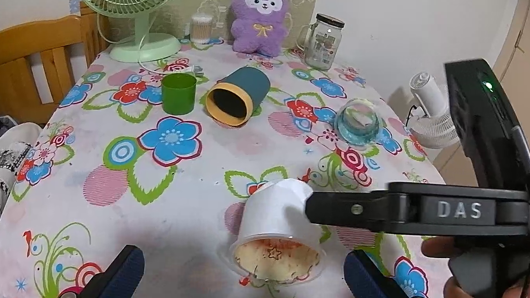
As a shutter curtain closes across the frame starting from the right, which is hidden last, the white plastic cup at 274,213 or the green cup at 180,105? the green cup
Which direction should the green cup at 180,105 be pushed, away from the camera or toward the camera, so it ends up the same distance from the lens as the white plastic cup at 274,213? toward the camera
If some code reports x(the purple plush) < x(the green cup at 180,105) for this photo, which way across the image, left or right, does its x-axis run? left
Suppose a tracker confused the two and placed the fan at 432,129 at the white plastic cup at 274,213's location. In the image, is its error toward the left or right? left
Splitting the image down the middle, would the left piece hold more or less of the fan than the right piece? less
